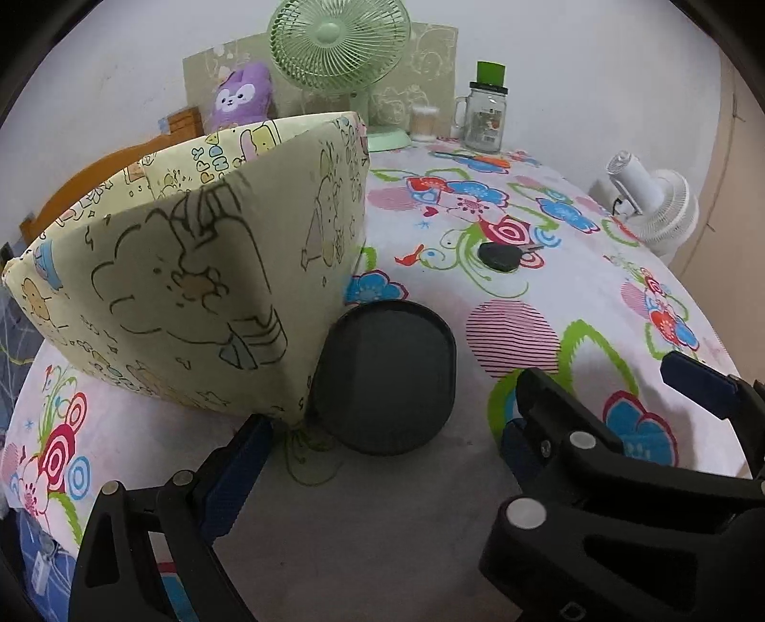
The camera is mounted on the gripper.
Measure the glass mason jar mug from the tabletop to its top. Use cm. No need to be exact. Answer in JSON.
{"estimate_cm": 12}
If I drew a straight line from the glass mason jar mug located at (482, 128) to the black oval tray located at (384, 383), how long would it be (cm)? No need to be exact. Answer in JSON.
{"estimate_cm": 52}
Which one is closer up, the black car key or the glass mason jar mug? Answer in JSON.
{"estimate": "black car key"}
